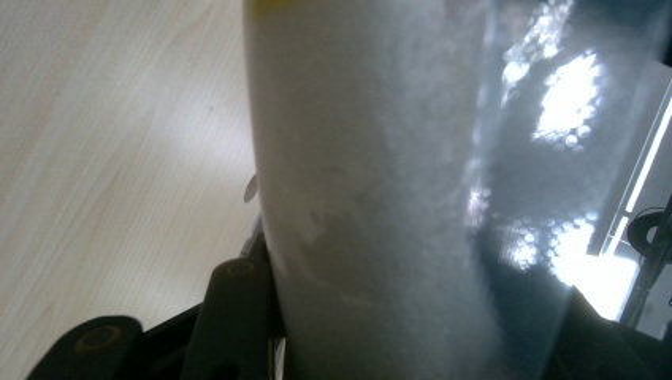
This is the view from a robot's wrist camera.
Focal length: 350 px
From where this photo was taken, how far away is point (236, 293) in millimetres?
The depth is 68 millimetres.
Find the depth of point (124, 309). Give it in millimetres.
That's 314 millimetres.
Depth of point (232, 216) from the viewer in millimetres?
Somewhere near 478 millimetres.
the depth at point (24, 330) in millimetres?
Maybe 214 millimetres.
